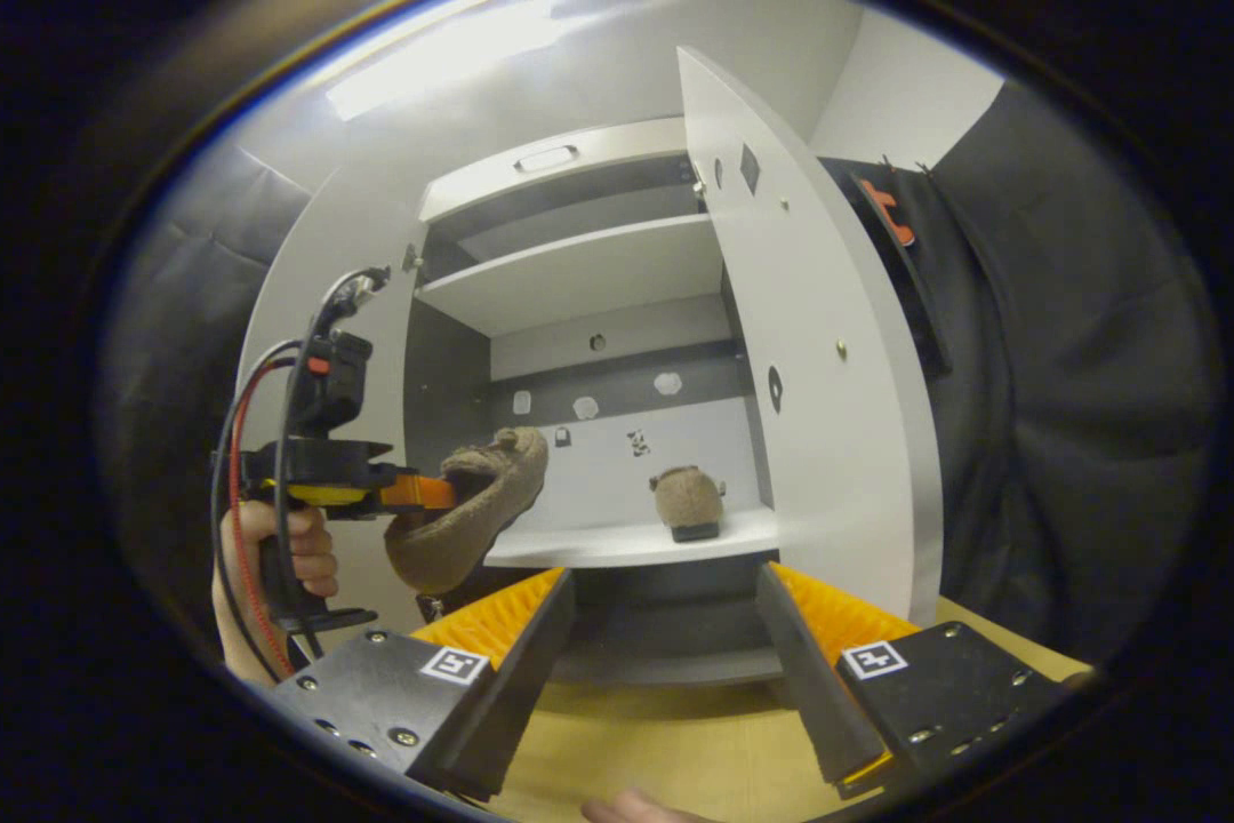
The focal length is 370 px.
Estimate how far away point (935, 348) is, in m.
0.720
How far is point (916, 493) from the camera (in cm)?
10.8
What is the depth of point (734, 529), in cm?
43.4
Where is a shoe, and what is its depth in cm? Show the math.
Pixel: (689, 495)
Endpoints: (657, 508), (720, 499)
Size in pixels = √((720 - 657)² + (508 - 499)²) = 64 px
Actual size ≈ 7.3 cm
Distance = focal length · actual size / size in pixels = 370 · 7.3 / 64 = 42.2 cm
